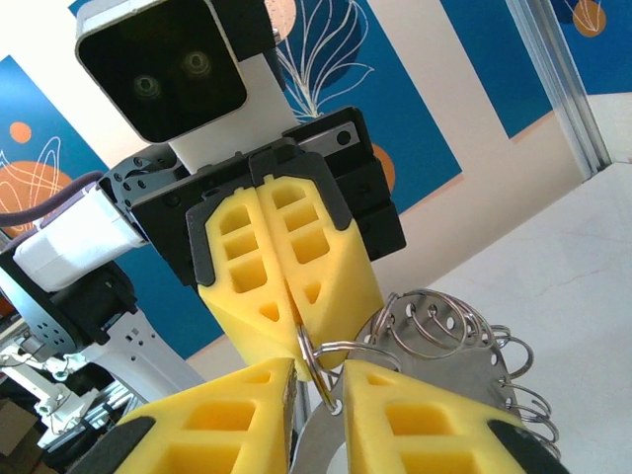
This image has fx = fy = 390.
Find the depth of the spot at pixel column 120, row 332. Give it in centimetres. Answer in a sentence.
The spot at pixel column 120, row 332 sits 43.0 cm from the camera.
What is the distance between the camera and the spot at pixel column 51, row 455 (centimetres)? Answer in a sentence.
From the lens, the spot at pixel column 51, row 455 is about 125.4 cm away.
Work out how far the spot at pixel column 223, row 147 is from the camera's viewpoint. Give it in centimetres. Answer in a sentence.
From the lens, the spot at pixel column 223, row 147 is about 16.2 cm away.
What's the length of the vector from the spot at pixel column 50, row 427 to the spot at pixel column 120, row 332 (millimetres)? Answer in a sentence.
A straight line from the spot at pixel column 50, row 427 to the spot at pixel column 120, row 332 would be 1070 mm long.
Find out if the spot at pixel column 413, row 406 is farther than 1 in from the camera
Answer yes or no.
Yes
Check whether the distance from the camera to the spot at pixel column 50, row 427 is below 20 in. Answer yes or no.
No
